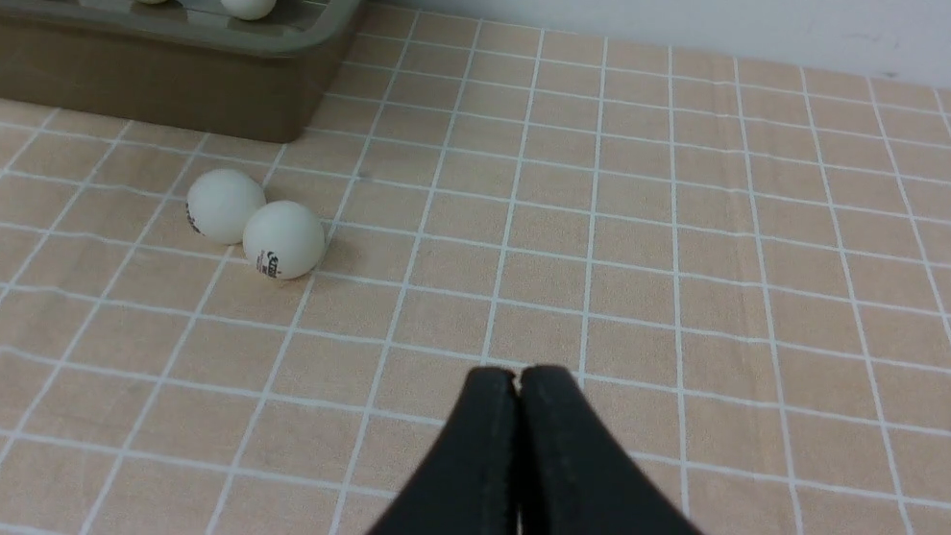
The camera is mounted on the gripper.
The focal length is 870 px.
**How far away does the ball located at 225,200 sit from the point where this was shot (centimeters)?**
approx. 44.9 cm

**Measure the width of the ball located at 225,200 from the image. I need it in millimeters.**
approx. 35 mm

